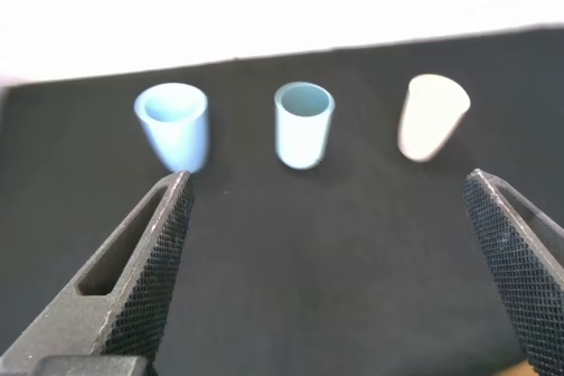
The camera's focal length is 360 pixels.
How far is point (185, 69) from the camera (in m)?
0.646
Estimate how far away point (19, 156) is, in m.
0.508
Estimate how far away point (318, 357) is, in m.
0.364
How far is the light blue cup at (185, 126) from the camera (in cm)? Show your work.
True size ≈ 7.5 cm
Opposite edges: (144, 128), (208, 126)
Size in the image = √((208 - 144)² + (128 - 126)²) = 64 px
Depth = focal length × true size / size in the image = 360 × 7.5 / 64 = 42.2 cm
